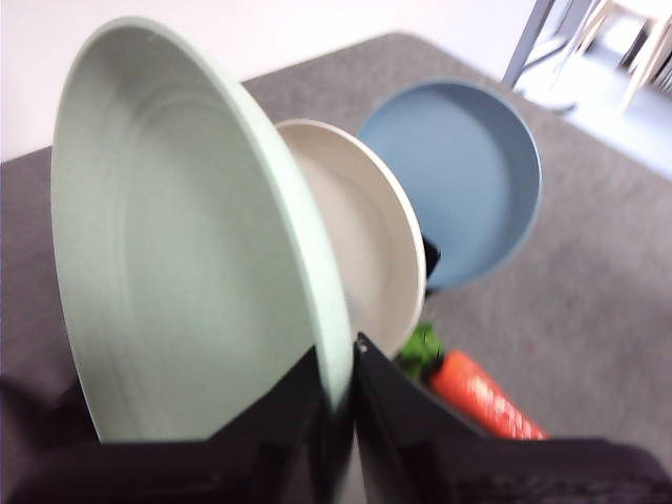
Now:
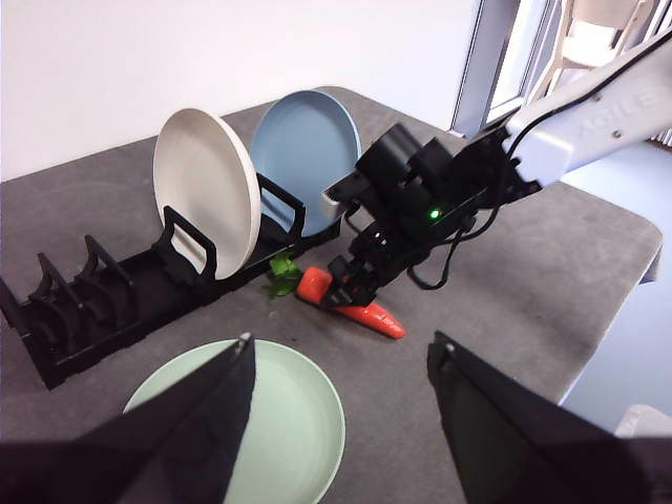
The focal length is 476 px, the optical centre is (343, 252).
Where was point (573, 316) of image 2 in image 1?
out of view
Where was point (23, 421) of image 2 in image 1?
out of view
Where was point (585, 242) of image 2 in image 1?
out of view
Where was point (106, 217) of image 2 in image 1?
hidden
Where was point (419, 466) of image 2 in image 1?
out of view
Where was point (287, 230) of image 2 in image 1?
hidden
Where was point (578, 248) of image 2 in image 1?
out of view
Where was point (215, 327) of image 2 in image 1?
hidden
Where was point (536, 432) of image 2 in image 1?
on the gripper
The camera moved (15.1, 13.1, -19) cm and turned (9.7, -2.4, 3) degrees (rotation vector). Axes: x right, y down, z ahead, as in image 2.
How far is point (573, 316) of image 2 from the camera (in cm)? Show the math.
Same point in image 1: out of view, so can't triangulate
Depth ≈ 60.9 cm
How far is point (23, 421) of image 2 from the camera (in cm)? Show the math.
Same point in image 1: out of view, so can't triangulate
Depth ≈ 44.7 cm
